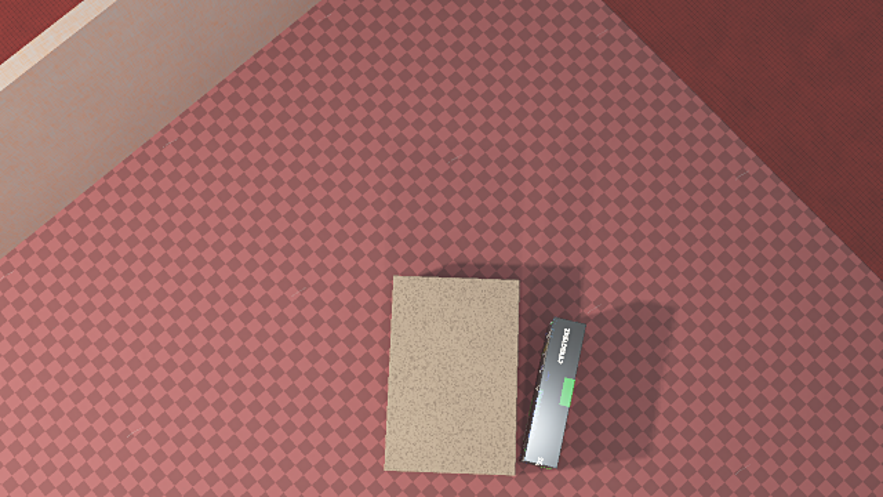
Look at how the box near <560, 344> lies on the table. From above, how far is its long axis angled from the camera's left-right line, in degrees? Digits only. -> 77
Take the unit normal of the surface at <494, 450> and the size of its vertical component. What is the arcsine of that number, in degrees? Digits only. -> 90
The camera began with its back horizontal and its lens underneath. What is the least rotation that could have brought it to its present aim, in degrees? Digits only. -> 12
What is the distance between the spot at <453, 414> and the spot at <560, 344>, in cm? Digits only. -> 13
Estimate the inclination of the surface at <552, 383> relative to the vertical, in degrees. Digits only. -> 90
